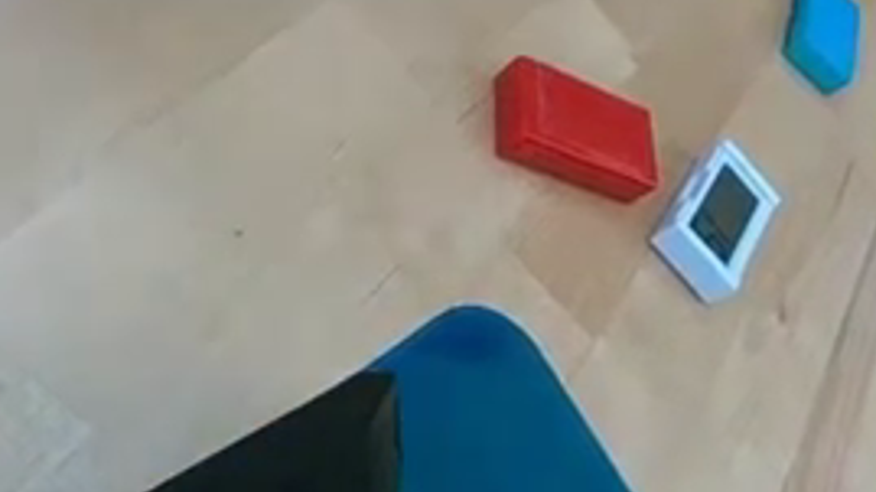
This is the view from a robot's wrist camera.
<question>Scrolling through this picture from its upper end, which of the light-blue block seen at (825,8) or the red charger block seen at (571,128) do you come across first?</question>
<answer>The light-blue block.</answer>
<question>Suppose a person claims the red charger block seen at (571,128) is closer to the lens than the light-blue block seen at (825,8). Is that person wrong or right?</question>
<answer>Right.</answer>
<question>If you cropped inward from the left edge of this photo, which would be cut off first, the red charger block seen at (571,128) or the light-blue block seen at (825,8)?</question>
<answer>The red charger block.</answer>
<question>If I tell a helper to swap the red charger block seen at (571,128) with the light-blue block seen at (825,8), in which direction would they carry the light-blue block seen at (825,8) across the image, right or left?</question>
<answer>Left.</answer>
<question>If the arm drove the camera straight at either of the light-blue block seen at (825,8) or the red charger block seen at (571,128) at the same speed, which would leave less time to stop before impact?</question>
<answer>The red charger block.</answer>
